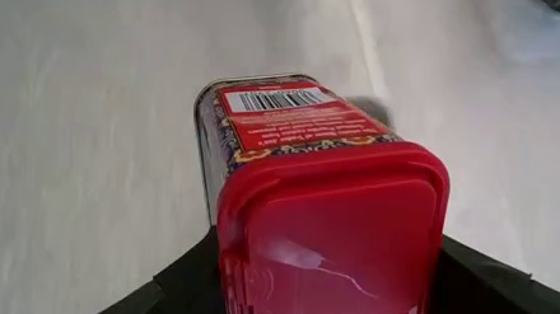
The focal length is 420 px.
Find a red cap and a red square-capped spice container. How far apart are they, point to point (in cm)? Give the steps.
Red cap: at (247, 261), depth ~ 7.8 cm
Red square-capped spice container: at (322, 198), depth ~ 7.6 cm
Difference in the image plane ~ 1.8 cm
Depth difference = 7.8 - 7.6 = 0.2 cm
Distance = sqrt(difference in the image plane**2 + depth difference**2) = sqrt(1.8**2 + 0.2**2) = 1.8 cm
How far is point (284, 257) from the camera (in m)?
0.079
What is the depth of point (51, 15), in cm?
46.6
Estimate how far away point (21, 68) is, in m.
0.448
